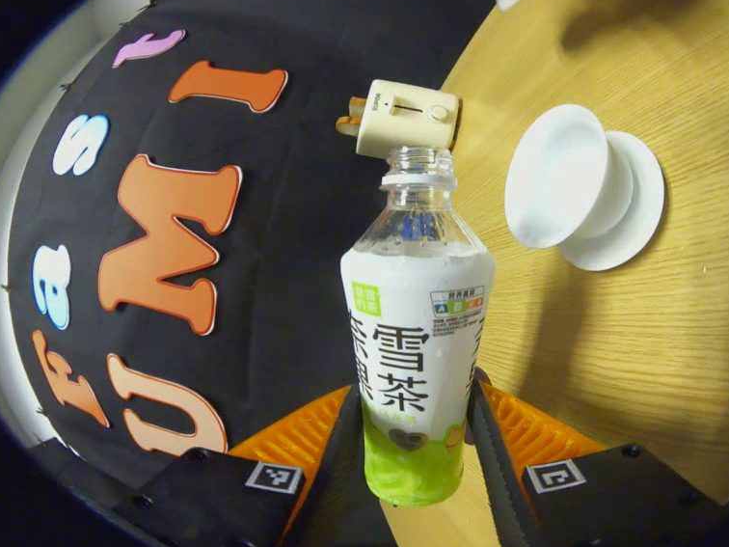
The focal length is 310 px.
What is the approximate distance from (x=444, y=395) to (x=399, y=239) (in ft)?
0.23

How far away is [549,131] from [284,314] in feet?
2.04

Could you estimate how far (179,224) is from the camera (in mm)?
601

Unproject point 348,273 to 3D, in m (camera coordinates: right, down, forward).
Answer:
(-0.006, 0.000, 0.108)

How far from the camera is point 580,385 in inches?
6.00

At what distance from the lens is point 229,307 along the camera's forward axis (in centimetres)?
62.8

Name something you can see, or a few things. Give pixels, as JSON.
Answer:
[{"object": "teacup", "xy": [561, 177]}, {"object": "uncapped water bottle", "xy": [417, 332]}]

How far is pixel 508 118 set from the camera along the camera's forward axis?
302 mm

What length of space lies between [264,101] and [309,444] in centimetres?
82.7

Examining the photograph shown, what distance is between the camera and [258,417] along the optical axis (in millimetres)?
629

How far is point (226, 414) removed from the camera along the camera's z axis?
613 millimetres

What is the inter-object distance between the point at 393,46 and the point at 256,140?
0.51 m

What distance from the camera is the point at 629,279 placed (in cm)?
12.8

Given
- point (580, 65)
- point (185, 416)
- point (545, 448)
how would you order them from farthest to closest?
1. point (185, 416)
2. point (580, 65)
3. point (545, 448)

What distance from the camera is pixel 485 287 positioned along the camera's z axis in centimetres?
10.0

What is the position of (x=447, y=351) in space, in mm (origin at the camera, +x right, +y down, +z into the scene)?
(28, 31, 102)

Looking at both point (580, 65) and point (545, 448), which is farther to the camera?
point (580, 65)

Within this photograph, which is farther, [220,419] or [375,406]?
[220,419]
